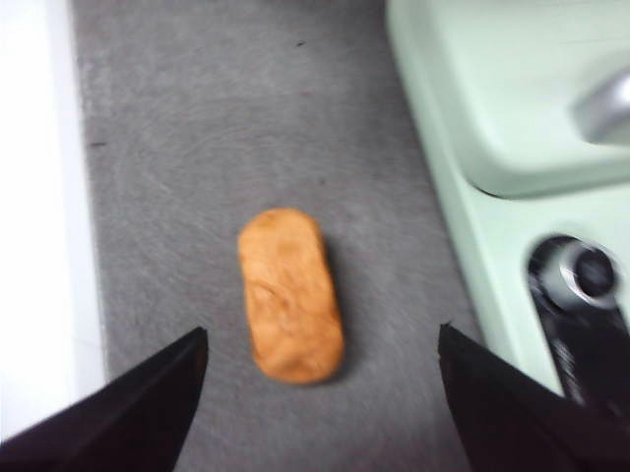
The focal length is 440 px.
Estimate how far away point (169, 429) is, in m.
0.098
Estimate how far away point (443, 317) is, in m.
0.282
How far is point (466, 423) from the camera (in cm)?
10.3
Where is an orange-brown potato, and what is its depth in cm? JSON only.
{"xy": [291, 293], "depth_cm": 22.6}
